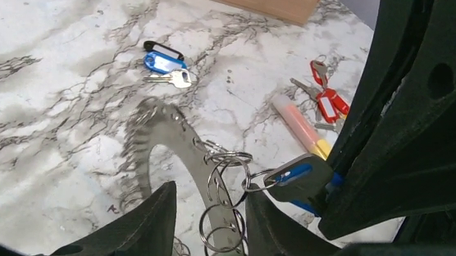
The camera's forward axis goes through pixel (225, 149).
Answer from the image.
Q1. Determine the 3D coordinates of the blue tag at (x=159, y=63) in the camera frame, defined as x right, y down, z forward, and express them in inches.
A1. -2.9, -3.8, 14.0

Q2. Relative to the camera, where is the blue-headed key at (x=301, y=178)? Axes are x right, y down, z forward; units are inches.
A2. 1.1, 0.4, 4.7

